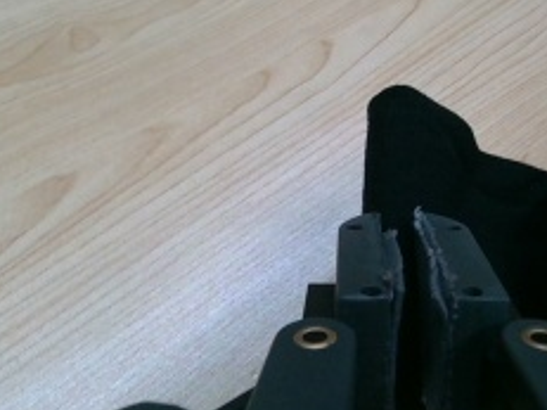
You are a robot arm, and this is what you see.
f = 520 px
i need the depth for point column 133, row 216 0.172 m
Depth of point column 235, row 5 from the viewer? 0.236 m
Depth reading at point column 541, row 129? 0.199 m
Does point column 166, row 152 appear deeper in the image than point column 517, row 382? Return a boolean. true
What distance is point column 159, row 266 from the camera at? 0.162 m
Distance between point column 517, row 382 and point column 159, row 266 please 0.121 m
